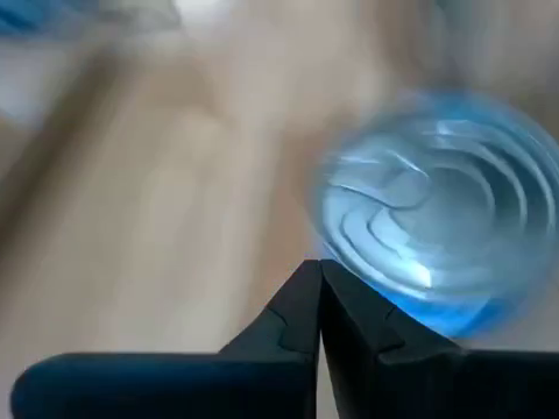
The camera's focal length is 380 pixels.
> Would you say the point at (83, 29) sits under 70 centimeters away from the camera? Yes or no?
Yes
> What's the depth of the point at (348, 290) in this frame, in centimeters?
8.3 centimeters
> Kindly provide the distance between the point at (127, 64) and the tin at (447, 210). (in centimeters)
24.1 centimeters
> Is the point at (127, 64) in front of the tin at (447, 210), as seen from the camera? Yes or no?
No
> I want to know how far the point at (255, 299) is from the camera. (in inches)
5.8 inches
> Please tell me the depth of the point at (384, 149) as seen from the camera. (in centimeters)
17.3 centimeters
